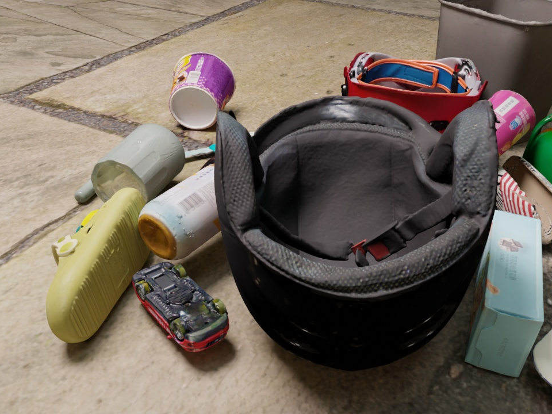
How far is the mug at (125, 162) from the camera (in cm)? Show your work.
Opposite edges: (81, 203), (167, 128)
Actual size ≈ 15.1 cm
Size in the image = sqrt((167 - 81)^2 + (203 - 128)^2) = 114 px
Focal length ≈ 530 px
Depth = focal length * actual size / size in the image = 530 * 15.1 / 114 = 70.2 cm
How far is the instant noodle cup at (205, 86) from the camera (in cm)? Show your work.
Opposite edges: (202, 52), (202, 130)
Actual size ≈ 13.1 cm
Size in the image = 130 - 52 = 78 px
Depth = focal length * actual size / size in the image = 530 * 13.1 / 78 = 89.0 cm
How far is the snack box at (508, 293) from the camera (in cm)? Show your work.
Opposite edges: (522, 215), (499, 373)
Actual size ≈ 16.1 cm
Size in the image = sqrt((522 - 499)^2 + (373 - 215)^2) = 160 px
Depth = focal length * actual size / size in the image = 530 * 16.1 / 160 = 53.3 cm
